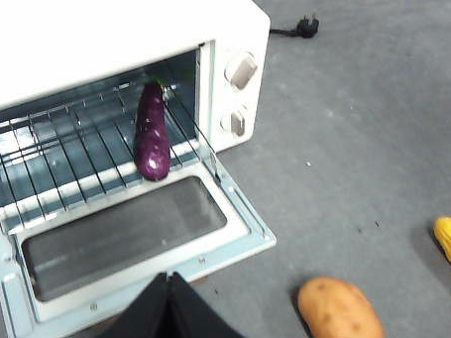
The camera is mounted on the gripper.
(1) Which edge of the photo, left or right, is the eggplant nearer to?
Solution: left
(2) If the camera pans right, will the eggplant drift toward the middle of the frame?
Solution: no
